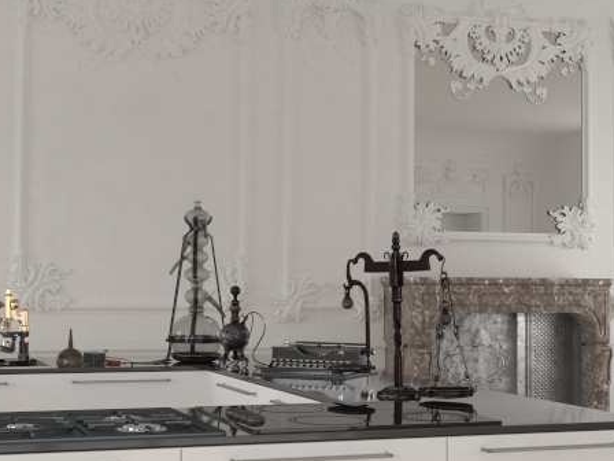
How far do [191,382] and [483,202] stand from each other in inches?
166

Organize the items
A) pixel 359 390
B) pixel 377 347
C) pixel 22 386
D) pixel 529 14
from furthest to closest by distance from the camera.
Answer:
1. pixel 529 14
2. pixel 377 347
3. pixel 22 386
4. pixel 359 390

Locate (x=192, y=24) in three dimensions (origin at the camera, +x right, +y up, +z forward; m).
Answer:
(-0.74, 1.33, 7.77)

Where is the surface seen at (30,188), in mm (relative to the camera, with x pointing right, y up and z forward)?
(-1690, 256, 7391)

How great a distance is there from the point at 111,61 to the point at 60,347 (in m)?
1.81

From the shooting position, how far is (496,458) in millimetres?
2850

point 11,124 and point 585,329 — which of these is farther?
point 585,329

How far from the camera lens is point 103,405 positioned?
457cm

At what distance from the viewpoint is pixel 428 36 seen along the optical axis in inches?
329

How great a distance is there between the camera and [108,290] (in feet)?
24.7

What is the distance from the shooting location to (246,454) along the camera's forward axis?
8.65ft

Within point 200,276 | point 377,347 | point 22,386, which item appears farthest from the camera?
point 377,347

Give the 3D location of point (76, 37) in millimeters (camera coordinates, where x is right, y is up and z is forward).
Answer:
(-1434, 1196, 7501)

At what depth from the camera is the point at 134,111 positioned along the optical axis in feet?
25.0

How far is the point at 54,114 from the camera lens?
7.45 metres

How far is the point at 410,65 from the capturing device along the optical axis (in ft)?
27.2

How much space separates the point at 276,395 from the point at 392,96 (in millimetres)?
4611

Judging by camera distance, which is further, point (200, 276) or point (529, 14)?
point (529, 14)

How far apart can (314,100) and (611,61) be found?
2363 mm

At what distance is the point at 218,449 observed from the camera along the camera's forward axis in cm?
261

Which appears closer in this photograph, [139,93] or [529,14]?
[139,93]

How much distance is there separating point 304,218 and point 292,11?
4.49ft

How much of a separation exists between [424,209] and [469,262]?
1.66ft
